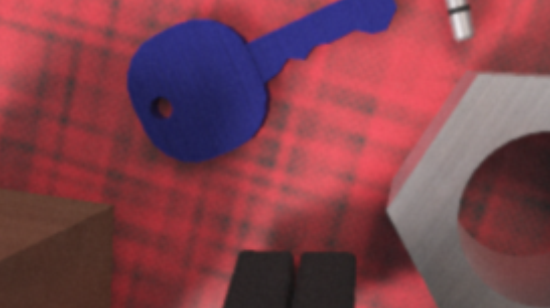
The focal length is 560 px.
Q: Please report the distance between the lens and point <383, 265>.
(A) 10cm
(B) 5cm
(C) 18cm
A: A
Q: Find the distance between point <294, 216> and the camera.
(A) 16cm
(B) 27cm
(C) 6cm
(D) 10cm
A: D
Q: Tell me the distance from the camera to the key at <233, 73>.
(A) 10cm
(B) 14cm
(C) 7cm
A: A
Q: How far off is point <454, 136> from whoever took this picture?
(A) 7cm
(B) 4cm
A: A
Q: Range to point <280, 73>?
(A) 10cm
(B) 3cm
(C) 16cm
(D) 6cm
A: A
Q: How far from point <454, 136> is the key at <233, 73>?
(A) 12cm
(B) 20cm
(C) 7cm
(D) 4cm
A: D
